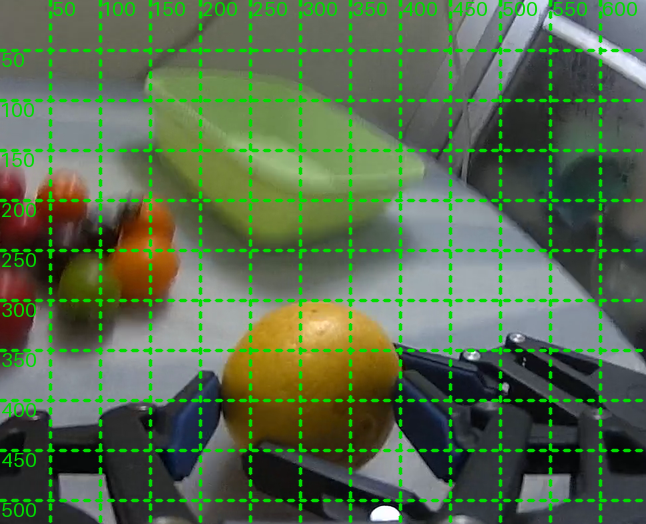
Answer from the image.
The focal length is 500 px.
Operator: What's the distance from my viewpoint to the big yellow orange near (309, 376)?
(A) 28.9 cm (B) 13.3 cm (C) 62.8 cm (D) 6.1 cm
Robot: B
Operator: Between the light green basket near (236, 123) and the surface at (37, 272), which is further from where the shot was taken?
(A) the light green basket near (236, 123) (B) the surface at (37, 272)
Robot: A
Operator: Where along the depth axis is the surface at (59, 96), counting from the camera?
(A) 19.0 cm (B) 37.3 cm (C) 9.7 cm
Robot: B
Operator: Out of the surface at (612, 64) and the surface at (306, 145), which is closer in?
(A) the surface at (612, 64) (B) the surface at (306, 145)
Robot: B
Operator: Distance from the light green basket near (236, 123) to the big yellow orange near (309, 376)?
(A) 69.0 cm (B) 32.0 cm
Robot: B
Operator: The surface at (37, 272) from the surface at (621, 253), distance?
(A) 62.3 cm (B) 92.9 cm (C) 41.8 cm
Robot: A
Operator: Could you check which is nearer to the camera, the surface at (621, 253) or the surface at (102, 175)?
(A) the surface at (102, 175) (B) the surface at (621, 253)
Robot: A
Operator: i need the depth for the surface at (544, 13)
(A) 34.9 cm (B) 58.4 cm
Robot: B
